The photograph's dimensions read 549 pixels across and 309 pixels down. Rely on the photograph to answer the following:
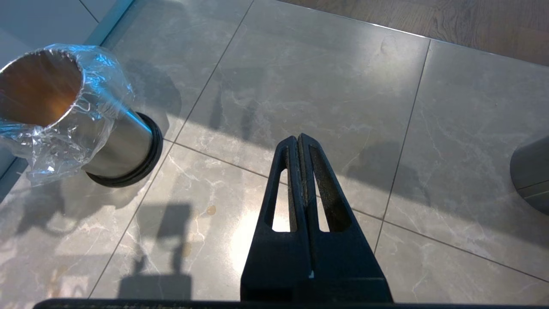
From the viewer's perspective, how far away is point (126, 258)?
680 millimetres

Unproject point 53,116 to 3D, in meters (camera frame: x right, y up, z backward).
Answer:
(-0.533, 0.099, -0.643)

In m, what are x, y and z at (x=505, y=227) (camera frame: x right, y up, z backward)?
(0.545, -0.165, -0.649)

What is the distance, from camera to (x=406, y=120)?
0.76 m

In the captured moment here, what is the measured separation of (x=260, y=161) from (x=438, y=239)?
47.5 centimetres

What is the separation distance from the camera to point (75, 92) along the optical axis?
634 millimetres

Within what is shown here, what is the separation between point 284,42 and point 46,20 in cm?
63.8

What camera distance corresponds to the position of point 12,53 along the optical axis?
0.64 metres

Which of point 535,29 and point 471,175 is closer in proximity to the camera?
point 471,175

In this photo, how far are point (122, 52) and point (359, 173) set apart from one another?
842 millimetres

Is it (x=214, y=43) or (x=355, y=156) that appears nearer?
(x=355, y=156)

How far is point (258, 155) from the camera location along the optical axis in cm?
75.1

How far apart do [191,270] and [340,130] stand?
0.53 m

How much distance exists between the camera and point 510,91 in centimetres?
76.8

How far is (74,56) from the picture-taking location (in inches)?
21.39

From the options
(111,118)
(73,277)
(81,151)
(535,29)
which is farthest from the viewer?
(535,29)

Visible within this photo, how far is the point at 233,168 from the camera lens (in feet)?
2.44

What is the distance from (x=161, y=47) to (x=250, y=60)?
0.30 meters

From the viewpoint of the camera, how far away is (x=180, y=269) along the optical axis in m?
0.66

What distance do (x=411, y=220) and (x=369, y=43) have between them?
1.792ft

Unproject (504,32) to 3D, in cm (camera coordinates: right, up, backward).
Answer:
(70.5, 39.1, -84.0)

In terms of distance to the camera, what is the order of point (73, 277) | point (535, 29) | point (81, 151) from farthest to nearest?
point (535, 29), point (73, 277), point (81, 151)

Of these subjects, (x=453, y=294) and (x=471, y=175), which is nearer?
(x=453, y=294)
